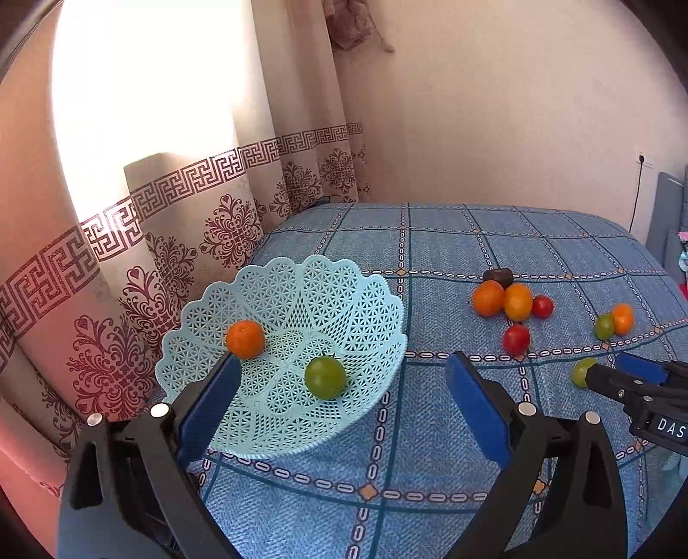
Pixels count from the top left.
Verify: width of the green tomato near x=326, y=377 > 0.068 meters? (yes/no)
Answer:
no
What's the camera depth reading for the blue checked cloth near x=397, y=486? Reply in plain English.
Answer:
0.135 meters from the camera.
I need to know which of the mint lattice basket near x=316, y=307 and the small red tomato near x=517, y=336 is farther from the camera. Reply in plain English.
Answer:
The mint lattice basket, it's more distant.
